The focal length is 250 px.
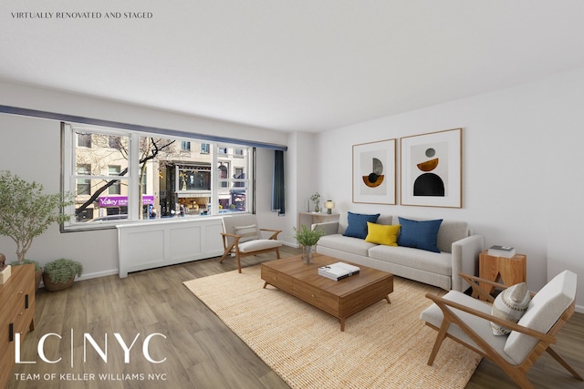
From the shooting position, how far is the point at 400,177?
4422mm

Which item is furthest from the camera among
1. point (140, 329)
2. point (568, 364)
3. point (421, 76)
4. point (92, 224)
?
point (92, 224)

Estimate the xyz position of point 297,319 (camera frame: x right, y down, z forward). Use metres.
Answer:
(0.05, 1.27, 2.59)

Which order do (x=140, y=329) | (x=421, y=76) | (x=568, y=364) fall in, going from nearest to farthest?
(x=568, y=364)
(x=140, y=329)
(x=421, y=76)

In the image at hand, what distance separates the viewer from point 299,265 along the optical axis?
324cm

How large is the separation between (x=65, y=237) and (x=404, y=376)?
4.41m

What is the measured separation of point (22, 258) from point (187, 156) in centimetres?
268

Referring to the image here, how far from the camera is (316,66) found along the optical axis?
2.71m

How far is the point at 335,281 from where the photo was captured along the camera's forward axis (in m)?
2.72

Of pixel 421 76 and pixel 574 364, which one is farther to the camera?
pixel 421 76

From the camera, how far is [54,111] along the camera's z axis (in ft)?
11.2

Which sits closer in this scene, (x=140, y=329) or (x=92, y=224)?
(x=140, y=329)

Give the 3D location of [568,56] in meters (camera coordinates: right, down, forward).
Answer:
(2.72, -1.37, 2.50)

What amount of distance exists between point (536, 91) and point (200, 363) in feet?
15.1

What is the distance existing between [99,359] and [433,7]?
144 inches

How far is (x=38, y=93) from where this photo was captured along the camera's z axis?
3328 millimetres

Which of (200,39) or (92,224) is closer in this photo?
(200,39)

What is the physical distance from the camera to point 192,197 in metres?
5.00

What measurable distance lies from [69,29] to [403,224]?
14.4ft

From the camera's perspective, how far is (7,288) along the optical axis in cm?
184

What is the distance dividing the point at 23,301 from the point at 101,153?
2.68m

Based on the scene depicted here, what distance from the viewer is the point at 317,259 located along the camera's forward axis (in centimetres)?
349

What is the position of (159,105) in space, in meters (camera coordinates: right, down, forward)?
(-2.07, -1.40, 3.97)
